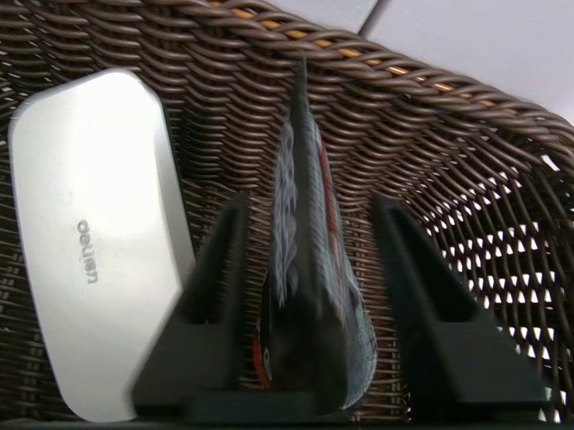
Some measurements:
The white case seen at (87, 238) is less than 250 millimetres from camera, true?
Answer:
Yes.
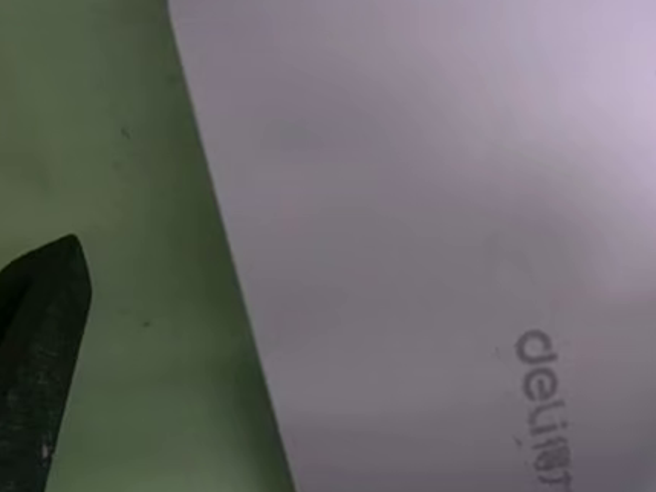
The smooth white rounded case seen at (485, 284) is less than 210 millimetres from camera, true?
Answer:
Yes.
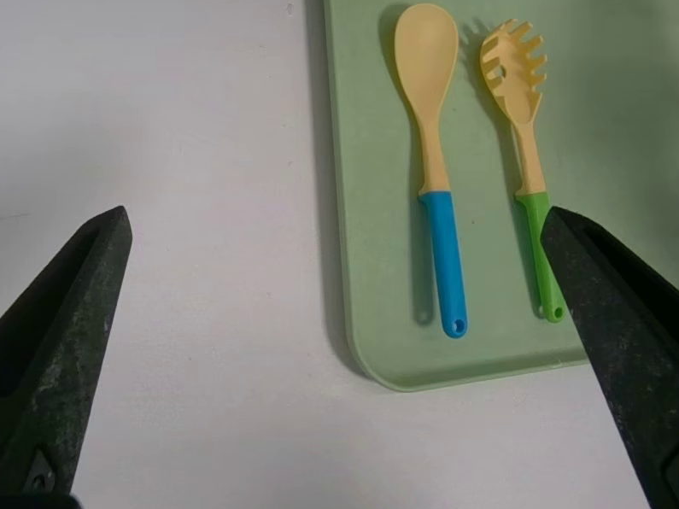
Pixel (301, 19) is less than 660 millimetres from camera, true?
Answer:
Yes.
